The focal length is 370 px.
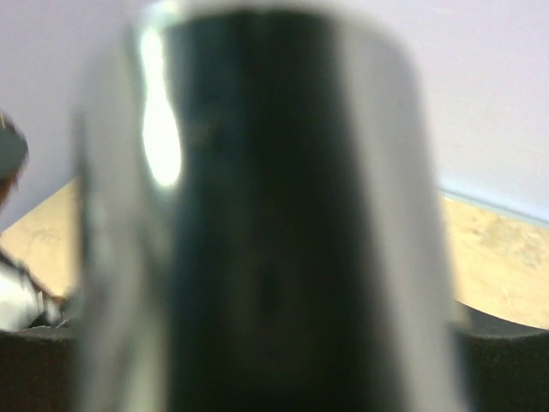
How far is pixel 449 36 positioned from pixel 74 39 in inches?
27.37

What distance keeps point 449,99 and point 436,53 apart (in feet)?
0.244

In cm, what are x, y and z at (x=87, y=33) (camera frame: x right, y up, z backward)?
(-38.1, 35.2, -77.2)

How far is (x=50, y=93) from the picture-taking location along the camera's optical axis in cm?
75.1

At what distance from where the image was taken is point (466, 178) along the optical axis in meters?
0.630

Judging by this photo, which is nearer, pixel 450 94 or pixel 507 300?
pixel 507 300

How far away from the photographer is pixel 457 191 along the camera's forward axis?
25.29 inches

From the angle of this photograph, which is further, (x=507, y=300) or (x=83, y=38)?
(x=83, y=38)

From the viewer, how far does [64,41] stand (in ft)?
2.437

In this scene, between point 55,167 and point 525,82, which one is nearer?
point 525,82

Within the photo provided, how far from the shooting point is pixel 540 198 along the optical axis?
576mm

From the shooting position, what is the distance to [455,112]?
57.3cm

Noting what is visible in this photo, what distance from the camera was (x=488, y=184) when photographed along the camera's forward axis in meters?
0.612

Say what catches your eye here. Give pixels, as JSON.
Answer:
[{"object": "dark glossy cylinder", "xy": [261, 215]}]

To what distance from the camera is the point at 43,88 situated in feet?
2.422

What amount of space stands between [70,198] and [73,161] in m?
0.120

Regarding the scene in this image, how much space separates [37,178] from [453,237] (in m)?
0.806

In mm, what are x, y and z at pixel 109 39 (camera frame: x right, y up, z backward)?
(-354, 356, -814)
